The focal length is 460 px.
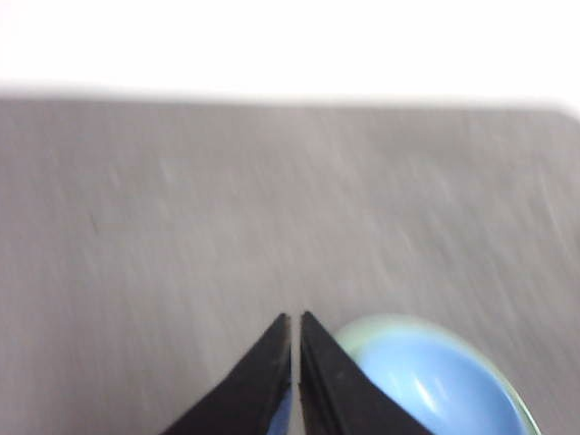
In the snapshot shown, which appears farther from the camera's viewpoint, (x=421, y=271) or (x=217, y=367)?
(x=421, y=271)

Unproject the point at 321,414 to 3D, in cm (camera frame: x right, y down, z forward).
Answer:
(0.6, 3.7, 8.8)

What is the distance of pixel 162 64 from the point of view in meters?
0.72

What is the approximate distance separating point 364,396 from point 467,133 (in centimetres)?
85.7

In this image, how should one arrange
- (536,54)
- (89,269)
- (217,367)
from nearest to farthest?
(217,367) < (89,269) < (536,54)

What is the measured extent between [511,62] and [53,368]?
850 millimetres

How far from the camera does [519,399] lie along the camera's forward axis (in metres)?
0.45

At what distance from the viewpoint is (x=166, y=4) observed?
66.7 centimetres

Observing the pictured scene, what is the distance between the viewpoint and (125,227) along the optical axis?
1.647ft

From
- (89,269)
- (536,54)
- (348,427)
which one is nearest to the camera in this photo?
(348,427)

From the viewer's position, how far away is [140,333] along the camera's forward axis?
413mm

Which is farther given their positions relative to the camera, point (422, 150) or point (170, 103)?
point (422, 150)

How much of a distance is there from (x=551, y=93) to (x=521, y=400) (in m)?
0.67

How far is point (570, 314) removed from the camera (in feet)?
1.82

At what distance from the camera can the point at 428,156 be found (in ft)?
2.52

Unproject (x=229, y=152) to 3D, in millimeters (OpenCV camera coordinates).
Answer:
(-84, -92, 649)

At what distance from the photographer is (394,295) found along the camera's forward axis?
514 millimetres

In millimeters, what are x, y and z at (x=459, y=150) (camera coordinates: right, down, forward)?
(297, -118, 810)

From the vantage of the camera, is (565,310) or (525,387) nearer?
(525,387)

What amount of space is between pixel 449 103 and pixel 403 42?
0.640ft

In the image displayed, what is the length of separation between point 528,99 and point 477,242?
1.427 ft

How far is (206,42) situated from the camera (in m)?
0.72

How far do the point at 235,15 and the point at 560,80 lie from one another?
2.027 ft
